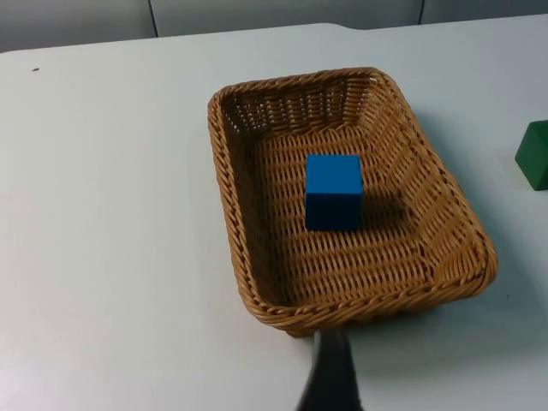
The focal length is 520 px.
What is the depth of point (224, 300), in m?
0.467
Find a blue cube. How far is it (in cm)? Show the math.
Position in the image: (334, 175)
Opposite edges: (333, 155), (333, 229)
Apparent span = 229 - 155 = 74 px
True span ~ 7.0 cm
Distance = focal length * true span / apparent span = 520 * 7.0 / 74 = 49.2 cm
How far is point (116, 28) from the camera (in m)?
0.809
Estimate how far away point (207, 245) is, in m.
0.509
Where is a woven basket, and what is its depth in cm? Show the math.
Position in the image: (421, 253)
Opposite edges: (225, 219), (447, 171)
Apparent span = sqrt((447 - 225)**2 + (219 - 171)**2) = 227 px
True span ~ 19.9 cm
Distance = focal length * true span / apparent span = 520 * 19.9 / 227 = 45.6 cm
